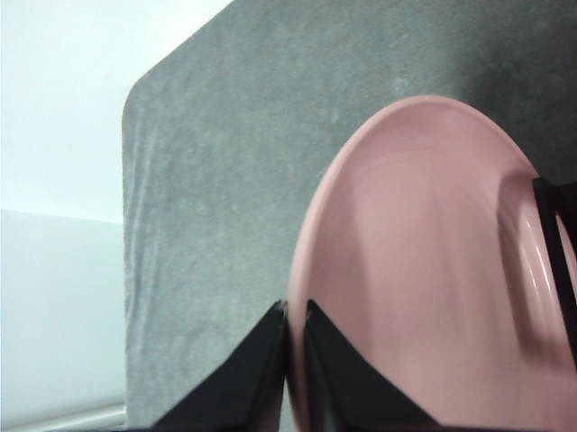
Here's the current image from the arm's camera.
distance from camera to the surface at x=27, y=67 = 23 inches
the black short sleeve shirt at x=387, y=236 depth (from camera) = Not in view
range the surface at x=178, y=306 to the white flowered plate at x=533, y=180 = No white flowered plate visible
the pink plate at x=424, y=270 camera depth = 8 inches
